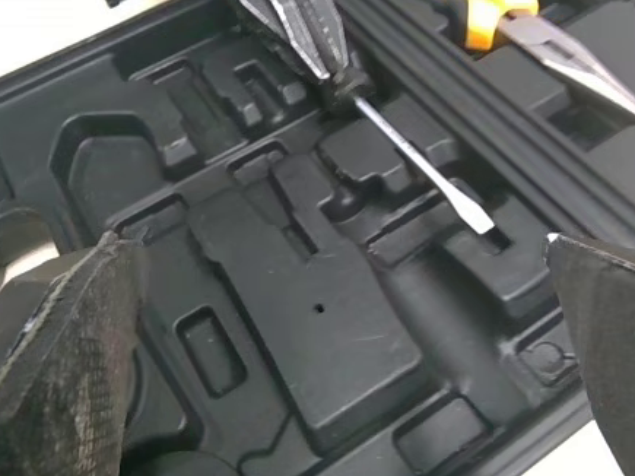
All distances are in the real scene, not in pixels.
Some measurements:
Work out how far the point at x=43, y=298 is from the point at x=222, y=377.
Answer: 10.7 cm
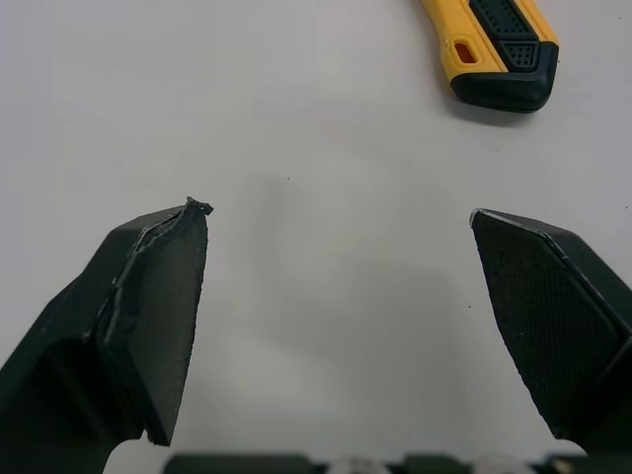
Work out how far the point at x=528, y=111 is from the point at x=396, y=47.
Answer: 5.4 cm
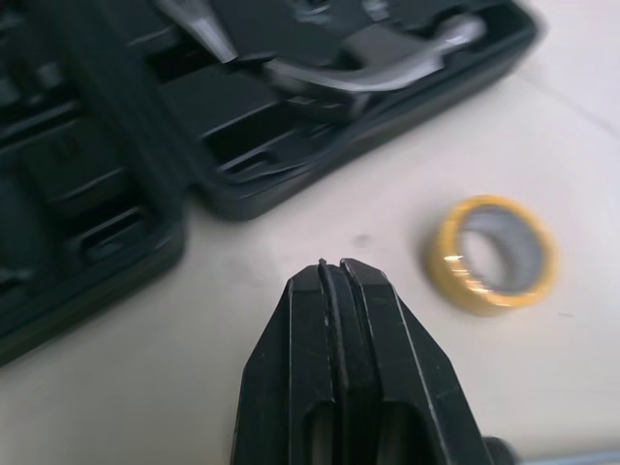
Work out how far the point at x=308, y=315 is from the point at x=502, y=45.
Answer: 17.6 cm
